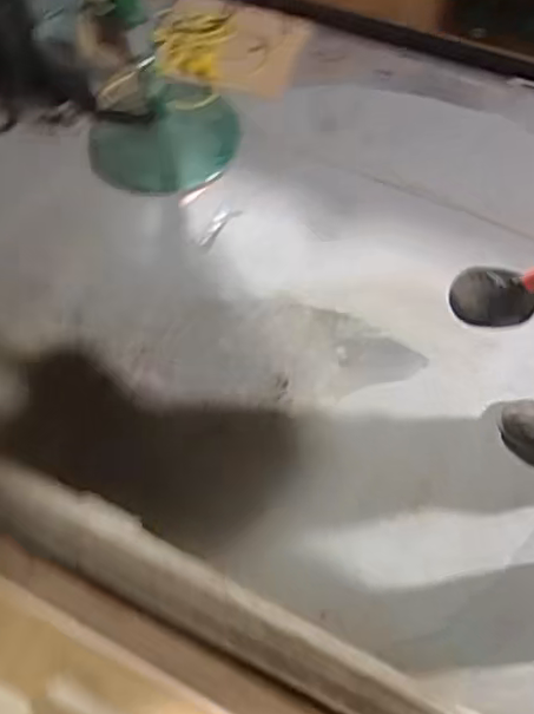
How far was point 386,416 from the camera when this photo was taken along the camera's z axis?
1.45 metres

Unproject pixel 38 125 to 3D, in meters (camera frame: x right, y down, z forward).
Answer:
(-0.636, -0.651, 1.960)

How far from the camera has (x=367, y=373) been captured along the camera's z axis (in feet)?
4.86

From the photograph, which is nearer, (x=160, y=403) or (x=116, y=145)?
(x=160, y=403)

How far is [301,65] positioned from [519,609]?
59.96 inches

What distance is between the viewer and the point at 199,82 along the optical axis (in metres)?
1.93

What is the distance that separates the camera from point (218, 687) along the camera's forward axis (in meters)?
0.90

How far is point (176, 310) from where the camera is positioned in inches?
63.73

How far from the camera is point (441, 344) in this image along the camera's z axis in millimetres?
1486

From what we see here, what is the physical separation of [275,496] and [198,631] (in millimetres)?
466

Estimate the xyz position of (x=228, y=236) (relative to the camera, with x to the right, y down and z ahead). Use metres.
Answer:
(-0.092, -0.295, 1.682)

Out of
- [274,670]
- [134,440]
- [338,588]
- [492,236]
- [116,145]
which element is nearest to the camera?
[274,670]

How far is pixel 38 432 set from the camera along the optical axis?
149.7 centimetres

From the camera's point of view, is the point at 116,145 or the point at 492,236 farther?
the point at 116,145

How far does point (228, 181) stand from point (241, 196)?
8.1 cm

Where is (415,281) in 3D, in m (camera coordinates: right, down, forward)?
(0.346, -0.176, 1.579)

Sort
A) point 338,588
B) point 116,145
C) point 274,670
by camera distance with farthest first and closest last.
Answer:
point 116,145 > point 338,588 > point 274,670

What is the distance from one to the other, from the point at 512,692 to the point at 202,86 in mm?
1613

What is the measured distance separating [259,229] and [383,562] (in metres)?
0.81

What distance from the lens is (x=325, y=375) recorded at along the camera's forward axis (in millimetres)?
1497

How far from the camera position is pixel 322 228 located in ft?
5.49

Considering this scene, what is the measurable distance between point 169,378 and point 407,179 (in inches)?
31.87
